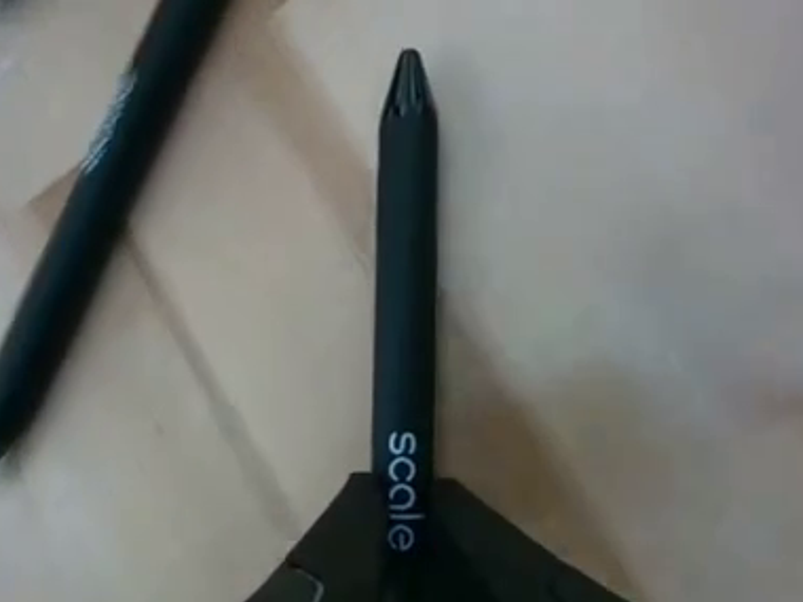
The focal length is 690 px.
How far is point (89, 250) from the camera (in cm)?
12.6
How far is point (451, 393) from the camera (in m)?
0.113
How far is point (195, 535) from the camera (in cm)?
12.2
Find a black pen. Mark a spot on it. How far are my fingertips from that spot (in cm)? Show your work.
Where the fingertips would meet: at (405, 506), depth ≈ 11.0 cm
Black pen: at (132, 136), depth ≈ 12.4 cm
Forward = object depth - fingertip depth = 12.4 - 11.0 = 1.4 cm
Right of the fingertips ≈ -4.8 cm
Down from the fingertips ≈ -6.5 cm
Distance = √(forward² + right² + down²) = √(1.4² + (-4.8)² + (-6.5)²) = 8.2 cm
